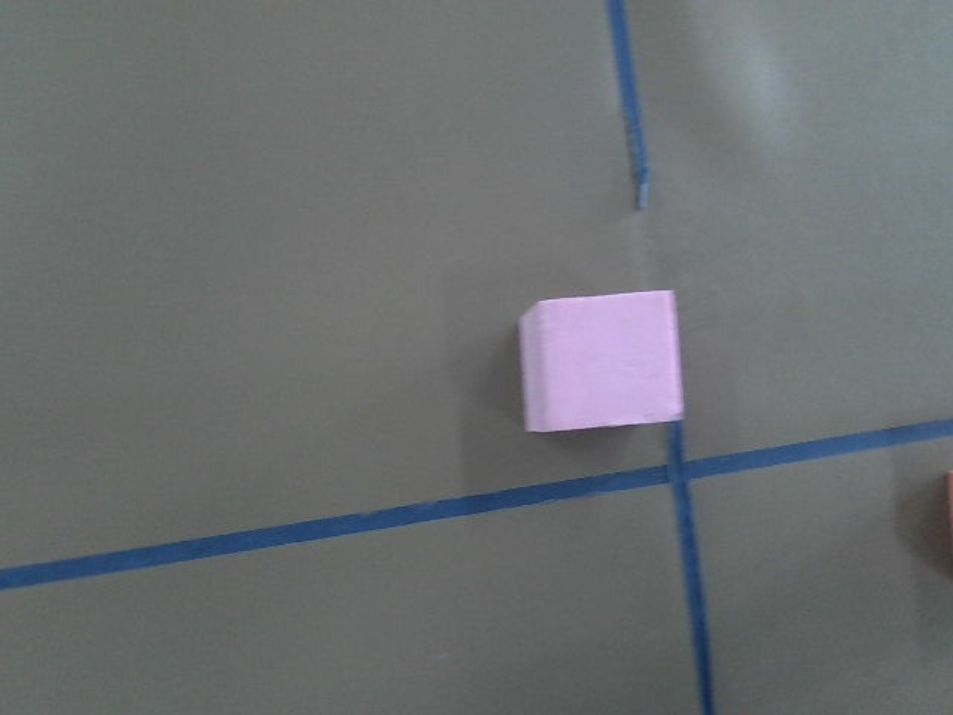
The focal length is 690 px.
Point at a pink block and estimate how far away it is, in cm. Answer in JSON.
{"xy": [600, 353], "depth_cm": 26.8}
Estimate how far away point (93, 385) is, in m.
0.331
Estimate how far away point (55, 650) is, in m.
0.318
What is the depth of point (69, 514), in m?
0.324
